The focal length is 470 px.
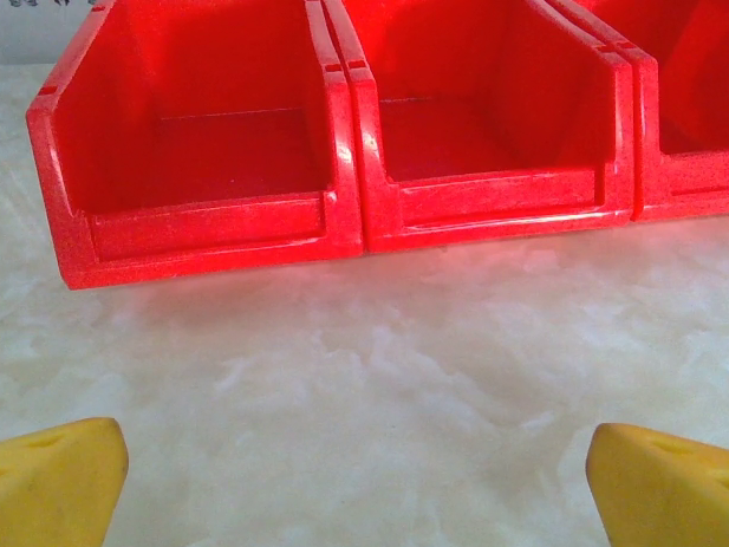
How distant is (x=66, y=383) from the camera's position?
0.586 feet

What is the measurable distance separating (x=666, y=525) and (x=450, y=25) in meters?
0.301

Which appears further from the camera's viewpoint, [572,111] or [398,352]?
[572,111]

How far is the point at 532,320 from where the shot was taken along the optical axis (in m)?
0.204

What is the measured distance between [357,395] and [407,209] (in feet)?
0.251

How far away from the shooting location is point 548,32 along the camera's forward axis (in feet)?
0.787

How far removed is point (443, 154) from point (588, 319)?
0.440 ft

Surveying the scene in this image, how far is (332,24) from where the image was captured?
0.734ft

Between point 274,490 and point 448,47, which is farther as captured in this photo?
point 448,47

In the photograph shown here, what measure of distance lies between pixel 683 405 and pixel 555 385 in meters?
0.047

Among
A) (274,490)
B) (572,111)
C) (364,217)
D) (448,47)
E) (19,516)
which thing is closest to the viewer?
(19,516)

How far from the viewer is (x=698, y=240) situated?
0.241 meters

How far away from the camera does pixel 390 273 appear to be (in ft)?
0.728

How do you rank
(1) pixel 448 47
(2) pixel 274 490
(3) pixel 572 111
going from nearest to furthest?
(2) pixel 274 490 → (3) pixel 572 111 → (1) pixel 448 47

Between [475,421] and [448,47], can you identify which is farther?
[448,47]

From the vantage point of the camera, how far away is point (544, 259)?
23.0cm

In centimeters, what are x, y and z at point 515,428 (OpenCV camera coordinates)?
(5.5, 5.7, 17.1)

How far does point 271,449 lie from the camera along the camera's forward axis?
0.163 metres

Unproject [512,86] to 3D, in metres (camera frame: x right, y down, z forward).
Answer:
(0.090, -0.114, 0.285)

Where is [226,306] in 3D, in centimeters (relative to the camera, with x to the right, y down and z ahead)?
(-6.2, 1.5, 20.6)

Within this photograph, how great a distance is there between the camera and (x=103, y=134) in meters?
0.211

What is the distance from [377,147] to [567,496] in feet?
0.468

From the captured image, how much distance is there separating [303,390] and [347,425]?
0.074 ft
